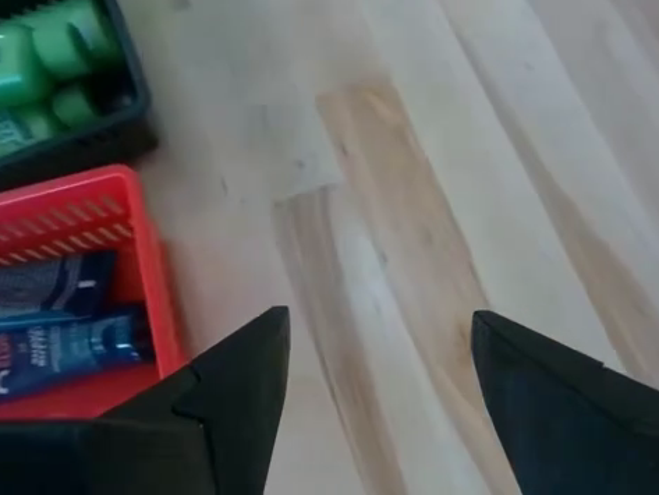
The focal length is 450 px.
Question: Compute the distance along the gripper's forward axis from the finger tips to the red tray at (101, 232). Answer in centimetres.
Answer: 10.3 cm.

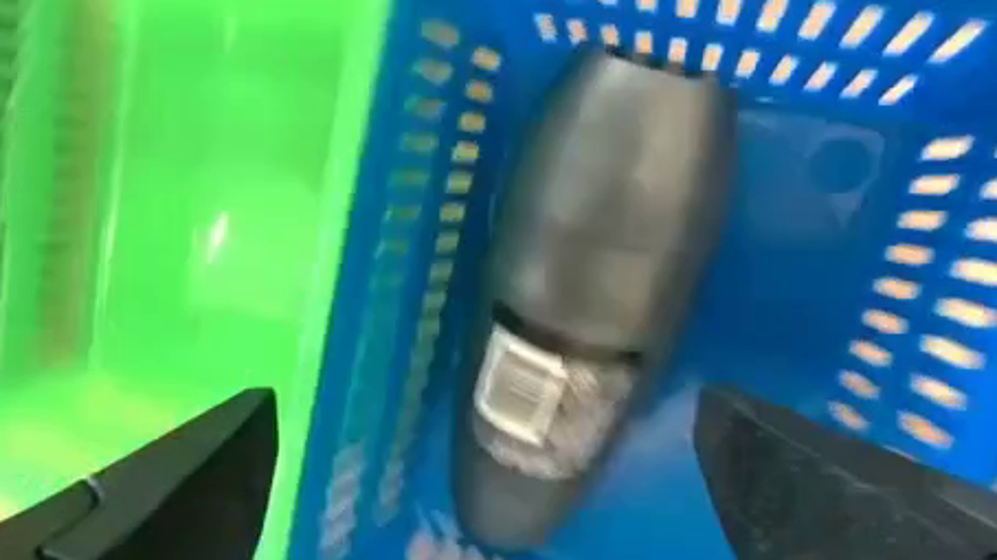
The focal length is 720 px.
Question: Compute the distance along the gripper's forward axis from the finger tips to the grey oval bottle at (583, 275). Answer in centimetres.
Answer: 4.0 cm.

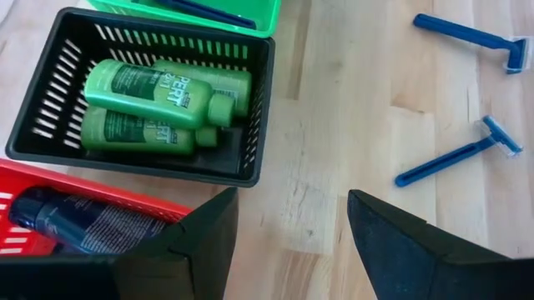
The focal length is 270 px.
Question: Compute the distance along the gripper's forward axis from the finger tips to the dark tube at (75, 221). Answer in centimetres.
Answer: 5.3 cm.

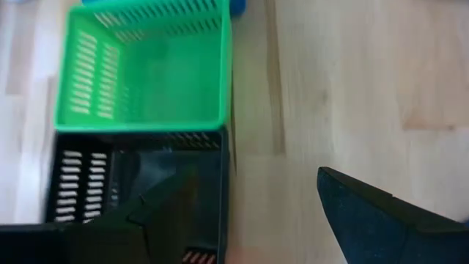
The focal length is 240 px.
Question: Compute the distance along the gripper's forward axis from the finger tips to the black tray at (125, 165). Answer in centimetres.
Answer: 13.5 cm.

